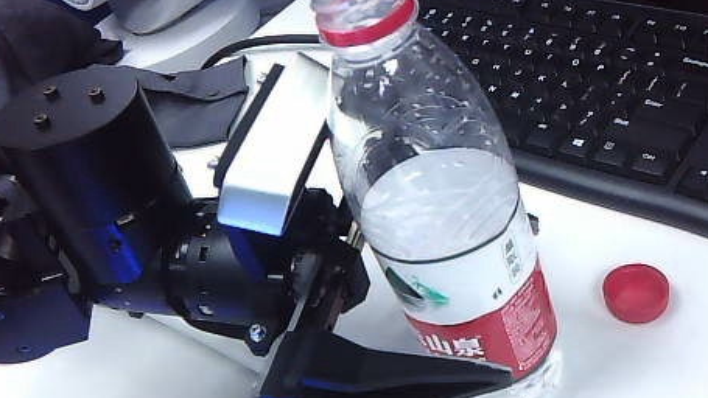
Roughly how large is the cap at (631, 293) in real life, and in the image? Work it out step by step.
True size ≈ 3.3 cm
Edges: (602, 293), (669, 293)
Size in the image = 669 - 602 = 67 px
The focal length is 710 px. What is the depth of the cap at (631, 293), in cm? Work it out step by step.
Distance from the camera = focal length · true size / size in the image = 710 · 3.3 / 67 = 35.0 cm
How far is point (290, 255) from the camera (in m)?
0.290
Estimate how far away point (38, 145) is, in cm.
26.3
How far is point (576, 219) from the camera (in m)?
0.422
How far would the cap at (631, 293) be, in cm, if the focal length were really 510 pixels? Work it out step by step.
Distance from the camera = focal length · true size / size in the image = 510 · 3.3 / 67 = 25.1 cm
